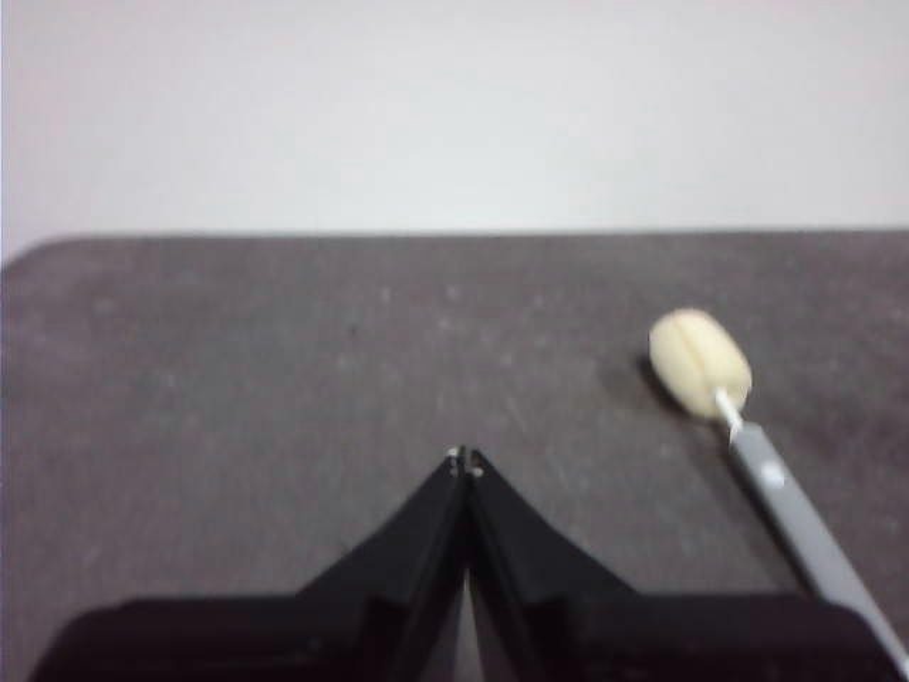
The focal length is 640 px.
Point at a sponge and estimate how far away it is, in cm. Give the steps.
Location: (696, 358)
Edge pixels: (668, 387), (732, 340)
Span in pixels = √((732 − 668)² + (387 − 340)²) = 79 px
Real span ≈ 5.1 cm
Distance = focal length × real span ÷ span in pixels = 640 × 5.1 ÷ 79 = 41.3 cm
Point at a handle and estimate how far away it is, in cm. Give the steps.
Location: (815, 550)
Edge pixels: (801, 567), (837, 543)
Span in pixels = √((837 − 801)² + (567 − 543)²) = 43 px
Real span ≈ 2.1 cm
Distance = focal length × real span ÷ span in pixels = 640 × 2.1 ÷ 43 = 31.3 cm
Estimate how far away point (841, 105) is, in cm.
76.5
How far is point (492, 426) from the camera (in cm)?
41.0
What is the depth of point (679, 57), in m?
0.716
